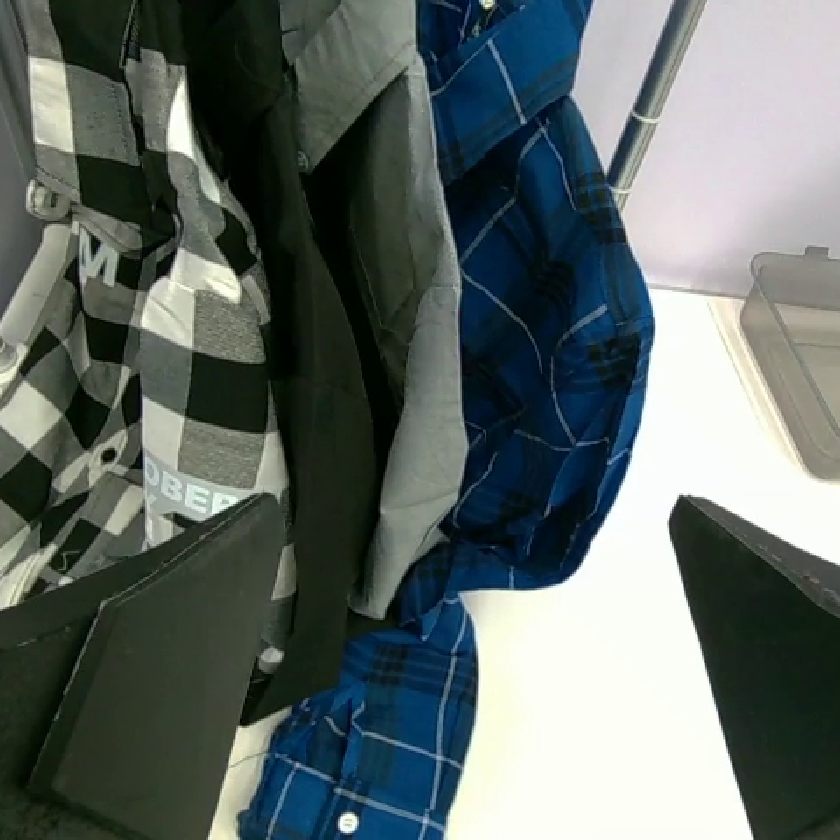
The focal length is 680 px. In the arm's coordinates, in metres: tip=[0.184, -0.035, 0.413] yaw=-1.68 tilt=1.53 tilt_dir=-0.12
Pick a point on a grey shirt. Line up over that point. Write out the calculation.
Grey shirt: at (350, 51)
Where the gripper would land: (351, 806)
Error right in the image ≈ -0.059 m
Error up in the image ≈ 0.260 m
Image right, in the arm's axes = (cos(yaw), sin(yaw)) = (cos(-1.68), sin(-1.68)) = (-0.109, -0.994)
Image up, in the arm's axes = (-sin(yaw), cos(yaw)) = (0.994, -0.109)
Move = error right · image right + error up · image up = -0.059 · (-0.109, -0.994) + 0.260 · (0.994, -0.109) = (0.265, 0.030) m
Goal = tip + move = (0.184, -0.035) + (0.265, 0.030) = (0.449, -0.005) m
Distance to move = √(0.265² + 0.030²) = 0.267 m
Lined up before moving (within 0.02 m)? 0.267 ≥ 0.02, so no
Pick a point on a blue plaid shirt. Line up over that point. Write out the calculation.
Blue plaid shirt: at (366, 760)
Where the gripper would land: (351, 806)
Error right in the image ≈ 0.007 m
Error up in the image ≈ 0.028 m
Image right, in the arm's axes = (cos(yaw), sin(yaw)) = (cos(-1.68), sin(-1.68)) = (-0.109, -0.994)
Image up, in the arm's axes = (-sin(yaw), cos(yaw)) = (0.994, -0.109)
Move = error right · image right + error up · image up = 0.007 · (-0.109, -0.994) + 0.028 · (0.994, -0.109) = (0.027, -0.010) m
Goal = tip + move = (0.184, -0.035) + (0.027, -0.010) = (0.211, -0.045) m
Distance to move = √(0.027² + (-0.010)²) = 0.029 m
Lined up before moving (within 0.02 m)? 0.029 ≥ 0.02, so no
